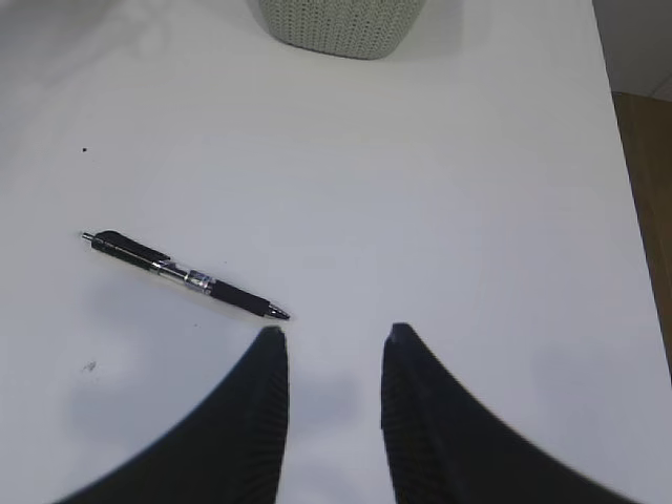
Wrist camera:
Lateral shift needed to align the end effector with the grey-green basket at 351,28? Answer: right by 2.2 centimeters
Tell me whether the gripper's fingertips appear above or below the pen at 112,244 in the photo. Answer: below
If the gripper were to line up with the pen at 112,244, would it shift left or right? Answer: left
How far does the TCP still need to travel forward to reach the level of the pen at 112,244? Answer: 21.0 centimeters
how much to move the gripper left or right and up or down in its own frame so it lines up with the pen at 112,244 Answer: left by 14.0 centimeters, then down by 7.4 centimeters
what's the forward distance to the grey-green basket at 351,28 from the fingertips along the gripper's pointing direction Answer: 35.5 centimeters
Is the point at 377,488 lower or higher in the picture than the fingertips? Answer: lower
